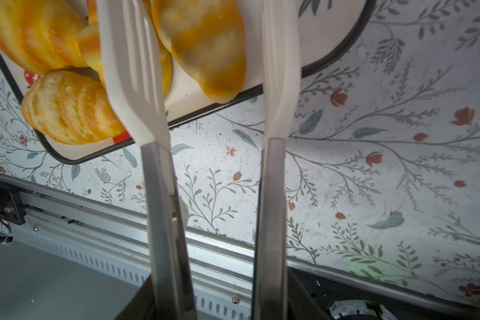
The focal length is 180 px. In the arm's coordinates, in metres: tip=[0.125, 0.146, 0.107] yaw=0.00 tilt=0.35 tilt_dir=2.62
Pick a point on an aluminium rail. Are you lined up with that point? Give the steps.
Aluminium rail: pixel (107, 211)
Going straight down, the gripper lands at: (248, 180)
Gap right in the picture ≈ -0.198 m
Gap up in the picture ≈ -0.069 m
Picture right, in the arm's axes = (cos(yaw), sin(yaw)) = (cos(0.00), sin(0.00)) = (1.000, 0.000)
Picture up, in the arm's axes = (-sin(yaw), cos(yaw)) = (0.000, 1.000)
Move = gap right × picture right + gap up × picture up = -0.198 × (1.000, 0.000) + (-0.069) × (0.000, 1.000) = (-0.198, -0.069) m
Target = tip + move = (0.125, 0.146) + (-0.198, -0.069) = (-0.073, 0.077) m
Distance to move = √((-0.198)² + (-0.069)²) = 0.210 m
Lined up (within 0.02 m)? 0.210 ≥ 0.02, so no
